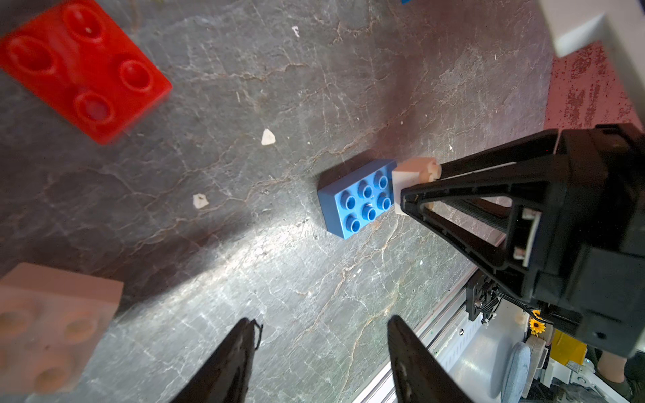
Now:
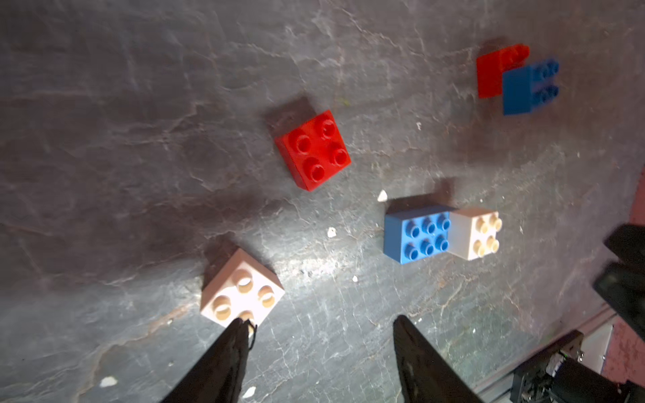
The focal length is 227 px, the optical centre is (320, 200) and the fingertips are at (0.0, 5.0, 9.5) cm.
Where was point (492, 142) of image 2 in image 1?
[401, 48]
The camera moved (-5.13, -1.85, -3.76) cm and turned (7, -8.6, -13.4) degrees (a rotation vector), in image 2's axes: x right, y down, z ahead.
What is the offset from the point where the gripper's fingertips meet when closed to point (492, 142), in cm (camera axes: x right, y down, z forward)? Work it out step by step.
In image 1: (401, 48)
Lens distortion: small, but non-square pixels can throw off triangulation
Estimated depth ≈ 22.0 cm
Right of the camera ≈ 16.7 cm
Down from the camera ≈ -5.3 cm
Offset = (right, down, depth) - fingertips = (16.7, -5.3, 22.0) - (0.0, 5.0, 9.5) = (16.7, -10.3, 12.5) cm
Would the fingertips close on that exact spot? no
